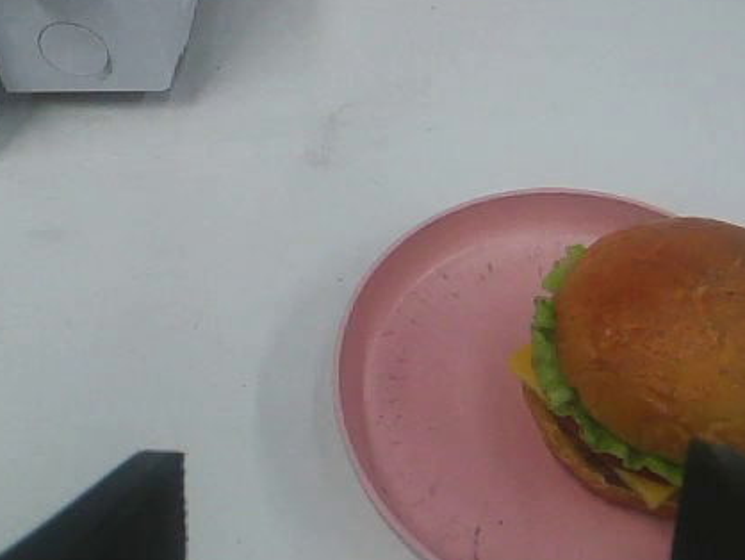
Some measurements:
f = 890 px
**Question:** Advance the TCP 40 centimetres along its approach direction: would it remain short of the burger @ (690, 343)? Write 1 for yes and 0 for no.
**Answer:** 0

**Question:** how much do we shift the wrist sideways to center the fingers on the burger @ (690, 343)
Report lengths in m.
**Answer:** Probably 0.093 metres right.

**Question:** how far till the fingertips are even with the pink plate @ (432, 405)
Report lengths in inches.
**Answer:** Roughly 9.8 inches.

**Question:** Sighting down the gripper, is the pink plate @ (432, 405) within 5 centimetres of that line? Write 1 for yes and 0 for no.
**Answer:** 0

